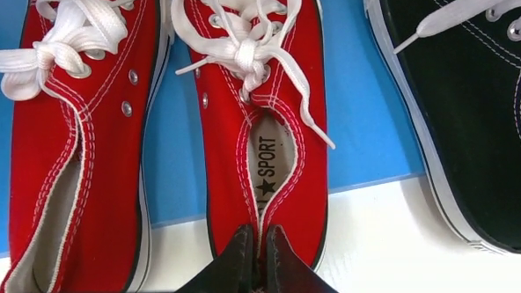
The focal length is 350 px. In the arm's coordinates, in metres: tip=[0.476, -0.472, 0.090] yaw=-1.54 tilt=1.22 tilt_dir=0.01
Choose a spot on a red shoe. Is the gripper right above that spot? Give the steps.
Red shoe: pixel (256, 53)
Spot straight below the gripper: (256, 253)
Gap right in the picture: about -0.003 m
Gap up in the picture: about 0.080 m
Picture right, in the arm's axes = (cos(yaw), sin(yaw)) = (cos(-1.54), sin(-1.54)) = (0.031, -1.000)
Picture up, in the arm's axes = (-sin(yaw), cos(yaw)) = (1.000, 0.031)
Move = gap right * picture right + gap up * picture up = -0.003 * (0.031, -1.000) + 0.080 * (1.000, 0.031) = (0.080, 0.005) m
Target = tip + move = (0.476, -0.472) + (0.080, 0.005) = (0.556, -0.467) m
Length of the move = sqrt(0.080^2 + 0.005^2) = 0.080 m
Lined up (within 0.02 m)? 0.080 >= 0.02, so no
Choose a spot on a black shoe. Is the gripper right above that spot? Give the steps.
Black shoe: pixel (463, 78)
Spot straight below the gripper: (256, 253)
Gap right in the picture: about 0.106 m
Gap up in the picture: about 0.083 m
Picture right, in the arm's axes = (cos(yaw), sin(yaw)) = (cos(-1.54), sin(-1.54)) = (0.031, -1.000)
Picture up, in the arm's axes = (-sin(yaw), cos(yaw)) = (1.000, 0.031)
Move = gap right * picture right + gap up * picture up = 0.106 * (0.031, -1.000) + 0.083 * (1.000, 0.031) = (0.086, -0.103) m
Target = tip + move = (0.476, -0.472) + (0.086, -0.103) = (0.562, -0.575) m
Length of the move = sqrt(0.086^2 + (-0.103)^2) = 0.134 m
Lined up (within 0.02 m)? 0.134 >= 0.02, so no
